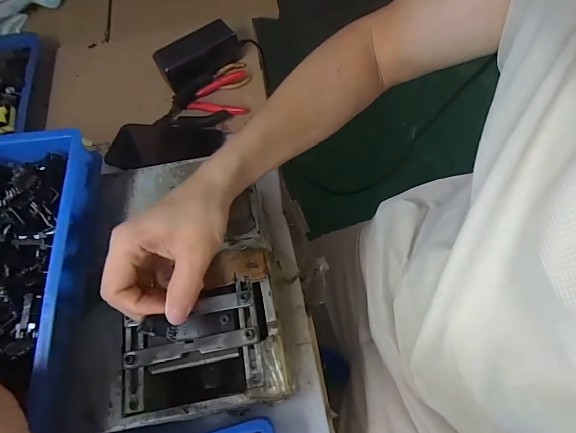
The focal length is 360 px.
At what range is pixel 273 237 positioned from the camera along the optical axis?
45.4cm

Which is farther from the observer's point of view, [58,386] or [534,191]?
[58,386]

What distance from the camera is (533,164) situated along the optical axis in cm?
23.8

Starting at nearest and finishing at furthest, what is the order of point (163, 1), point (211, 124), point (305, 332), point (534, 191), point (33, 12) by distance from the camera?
point (534, 191) < point (305, 332) < point (211, 124) < point (33, 12) < point (163, 1)

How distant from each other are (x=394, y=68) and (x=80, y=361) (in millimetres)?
403

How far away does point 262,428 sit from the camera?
0.33 metres

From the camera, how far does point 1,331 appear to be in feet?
0.93

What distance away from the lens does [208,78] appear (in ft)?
1.92

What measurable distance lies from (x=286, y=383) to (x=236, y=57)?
1.650 ft

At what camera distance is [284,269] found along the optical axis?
430 millimetres

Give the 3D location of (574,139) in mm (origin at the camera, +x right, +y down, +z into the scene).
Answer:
(170, -46, 211)

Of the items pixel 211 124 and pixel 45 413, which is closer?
pixel 45 413

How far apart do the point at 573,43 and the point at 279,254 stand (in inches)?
13.17

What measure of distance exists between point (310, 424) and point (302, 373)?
49mm

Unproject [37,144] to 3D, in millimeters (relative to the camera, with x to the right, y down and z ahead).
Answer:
(-243, -69, 344)

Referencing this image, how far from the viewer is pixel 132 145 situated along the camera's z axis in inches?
20.74

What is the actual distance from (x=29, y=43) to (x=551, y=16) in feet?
2.41

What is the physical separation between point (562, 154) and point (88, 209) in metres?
0.38

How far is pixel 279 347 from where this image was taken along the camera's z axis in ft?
1.05

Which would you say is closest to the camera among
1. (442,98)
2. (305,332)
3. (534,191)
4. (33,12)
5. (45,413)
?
(534,191)

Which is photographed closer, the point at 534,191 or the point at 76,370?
the point at 534,191

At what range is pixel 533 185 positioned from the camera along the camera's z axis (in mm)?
241

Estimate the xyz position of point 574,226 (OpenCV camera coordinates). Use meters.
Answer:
(0.177, 0.006, 0.219)
